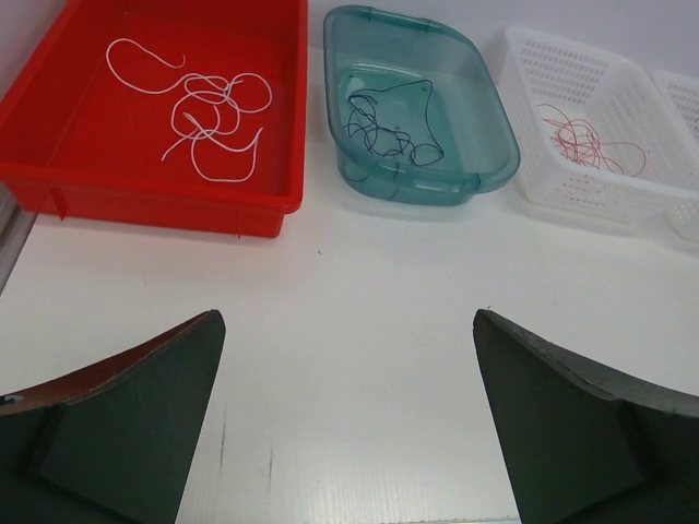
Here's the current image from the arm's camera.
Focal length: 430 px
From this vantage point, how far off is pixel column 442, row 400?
0.429m
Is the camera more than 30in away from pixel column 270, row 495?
no
